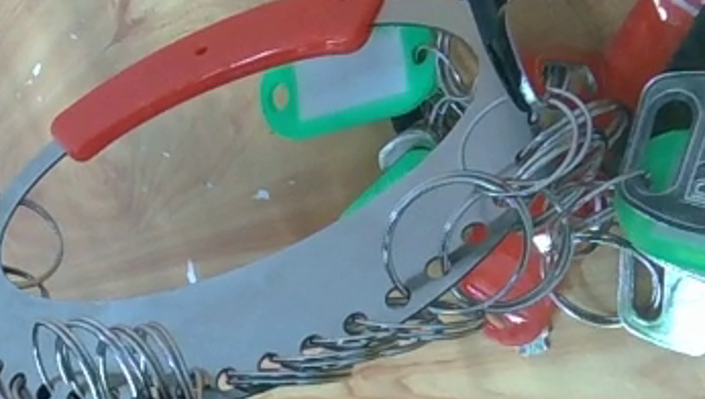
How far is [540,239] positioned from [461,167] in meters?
0.018

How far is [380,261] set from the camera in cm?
15.1

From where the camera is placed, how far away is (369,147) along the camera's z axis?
21.7 centimetres

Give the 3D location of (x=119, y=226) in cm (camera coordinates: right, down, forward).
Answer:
(-8.9, 1.0, 32.8)

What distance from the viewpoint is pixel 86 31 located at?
289 mm

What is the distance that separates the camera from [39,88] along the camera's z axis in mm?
331

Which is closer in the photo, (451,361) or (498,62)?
(498,62)

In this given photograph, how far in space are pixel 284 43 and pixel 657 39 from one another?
0.072 meters

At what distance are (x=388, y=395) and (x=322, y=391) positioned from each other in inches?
1.22

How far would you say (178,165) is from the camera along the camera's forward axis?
0.282 m

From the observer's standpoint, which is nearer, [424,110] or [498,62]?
[498,62]

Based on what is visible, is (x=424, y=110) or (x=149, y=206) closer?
(x=424, y=110)

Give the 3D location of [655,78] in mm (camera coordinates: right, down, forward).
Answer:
(42, -17, 134)

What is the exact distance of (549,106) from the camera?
0.491 feet

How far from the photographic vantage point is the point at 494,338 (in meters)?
0.206

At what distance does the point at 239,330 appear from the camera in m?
0.154

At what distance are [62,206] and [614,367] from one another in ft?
0.814

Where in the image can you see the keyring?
[245, 302]
